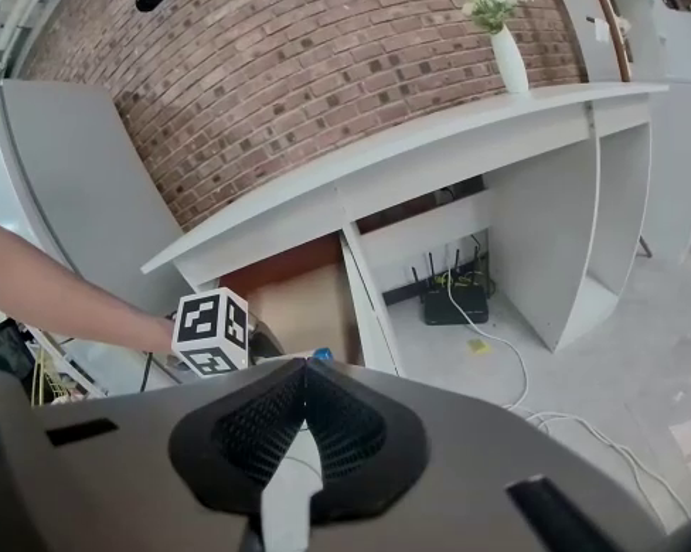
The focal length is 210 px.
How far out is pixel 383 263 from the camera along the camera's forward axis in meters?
0.85

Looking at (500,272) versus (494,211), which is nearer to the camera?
(494,211)

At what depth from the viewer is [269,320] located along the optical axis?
1.406ft

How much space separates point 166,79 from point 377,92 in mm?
815

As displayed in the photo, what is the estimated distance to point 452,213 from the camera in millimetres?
753

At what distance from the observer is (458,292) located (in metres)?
0.92

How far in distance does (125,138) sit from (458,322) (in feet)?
5.02

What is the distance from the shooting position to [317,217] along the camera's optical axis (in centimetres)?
29.2

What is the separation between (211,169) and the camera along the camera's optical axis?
685 mm

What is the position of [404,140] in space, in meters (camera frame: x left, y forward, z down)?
(-0.064, 0.198, -0.136)

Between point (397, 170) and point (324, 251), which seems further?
point (324, 251)

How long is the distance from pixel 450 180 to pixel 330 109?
594mm

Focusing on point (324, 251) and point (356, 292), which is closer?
point (356, 292)

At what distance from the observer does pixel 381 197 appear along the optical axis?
286mm

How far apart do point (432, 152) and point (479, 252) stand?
0.81m

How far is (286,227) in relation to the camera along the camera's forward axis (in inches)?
11.65

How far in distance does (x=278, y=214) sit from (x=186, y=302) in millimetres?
167

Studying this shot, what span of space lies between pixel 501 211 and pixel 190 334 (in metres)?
0.91

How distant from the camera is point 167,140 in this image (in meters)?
0.59

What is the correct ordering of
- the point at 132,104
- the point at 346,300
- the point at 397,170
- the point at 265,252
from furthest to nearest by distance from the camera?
the point at 132,104 → the point at 346,300 → the point at 265,252 → the point at 397,170

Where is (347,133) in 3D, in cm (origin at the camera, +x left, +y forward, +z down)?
(-2.2, 68.1, -50.4)

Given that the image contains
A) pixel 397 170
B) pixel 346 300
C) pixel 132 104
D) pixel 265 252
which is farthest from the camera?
pixel 132 104

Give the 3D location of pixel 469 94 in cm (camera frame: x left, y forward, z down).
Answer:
(-50.0, 62.4, -66.7)
